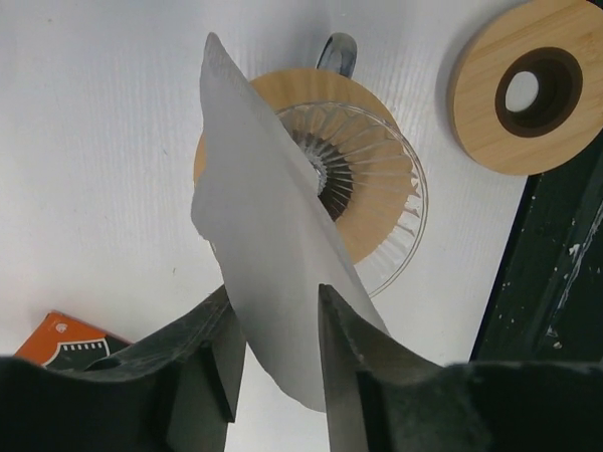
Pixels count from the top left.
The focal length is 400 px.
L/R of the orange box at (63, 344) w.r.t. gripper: left
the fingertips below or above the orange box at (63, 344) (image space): above
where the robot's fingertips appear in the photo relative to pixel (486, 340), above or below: above
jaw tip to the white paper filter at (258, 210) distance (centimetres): 4.5
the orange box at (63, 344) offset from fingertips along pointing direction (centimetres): 6.7
